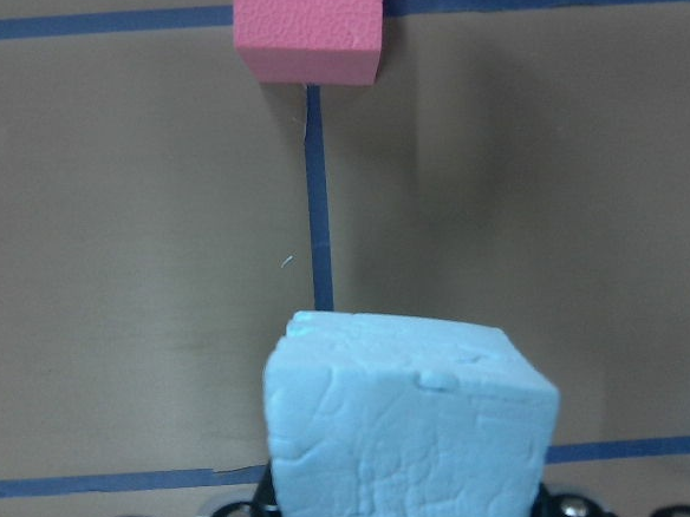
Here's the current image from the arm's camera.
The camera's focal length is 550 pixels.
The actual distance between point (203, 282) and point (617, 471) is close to 246 millimeters.
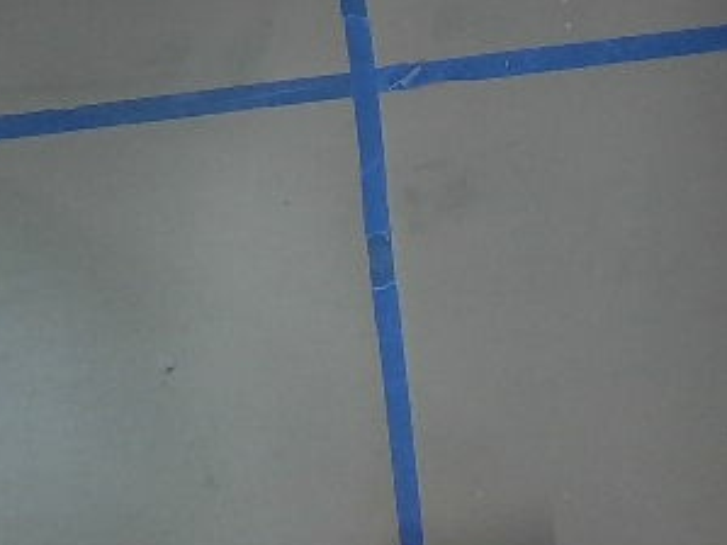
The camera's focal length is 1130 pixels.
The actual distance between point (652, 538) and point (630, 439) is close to 46 millimeters.
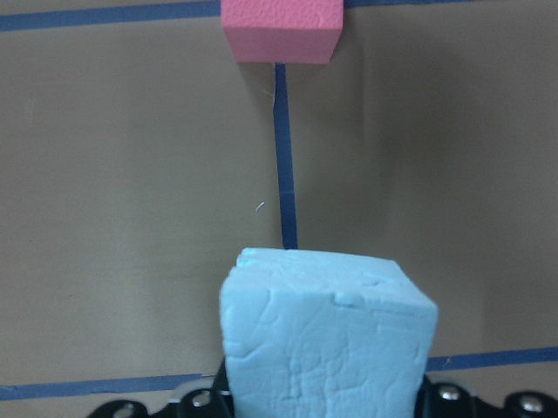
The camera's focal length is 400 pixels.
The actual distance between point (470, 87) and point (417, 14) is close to 57 millimeters.
